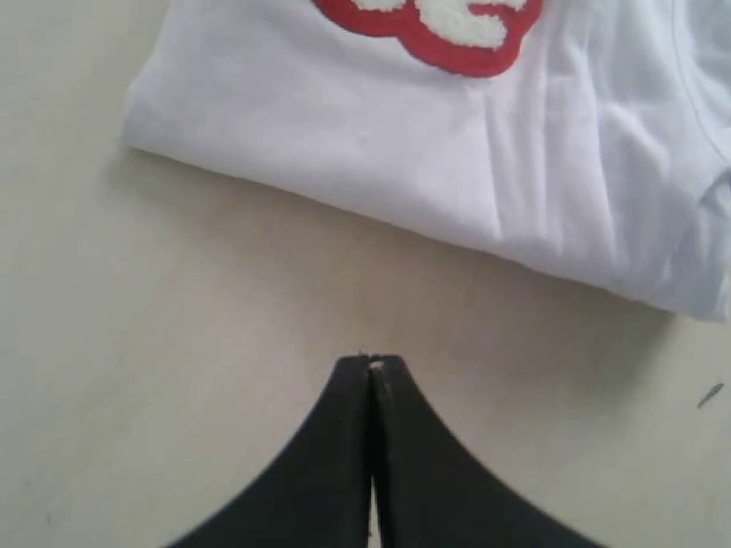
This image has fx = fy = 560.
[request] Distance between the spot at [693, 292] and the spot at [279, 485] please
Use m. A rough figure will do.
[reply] The estimated distance from the spot at [279, 485] to the spot at [693, 292] is 0.17 m.
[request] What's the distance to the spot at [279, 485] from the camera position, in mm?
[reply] The range from the camera to the spot at [279, 485] is 71 mm.
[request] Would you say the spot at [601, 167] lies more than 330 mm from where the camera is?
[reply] No
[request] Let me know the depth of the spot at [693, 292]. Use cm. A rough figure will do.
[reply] The range from the camera to the spot at [693, 292] is 19 cm.
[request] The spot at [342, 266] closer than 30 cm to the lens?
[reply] Yes
